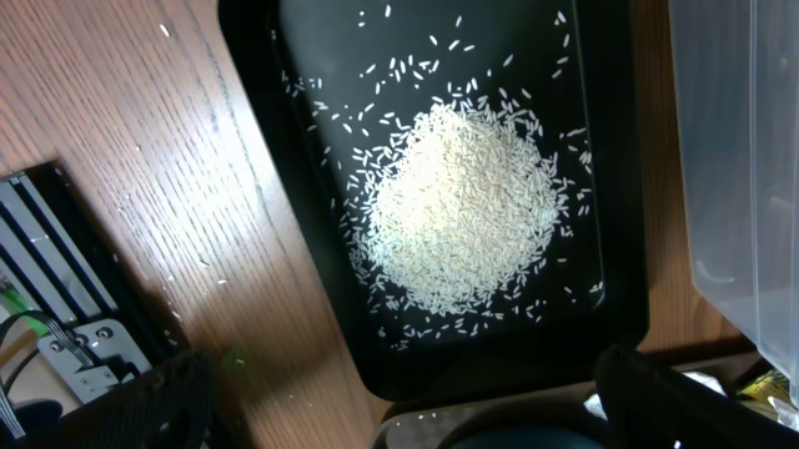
With respect to the gripper, is the black tray at <453, 367> located on the left or on the right?
[a] left [b] right
b
Forward gap along the approach axis between gripper tips and the black tray at <453, 367>?
[a] 0.103 m [b] 0.156 m
b
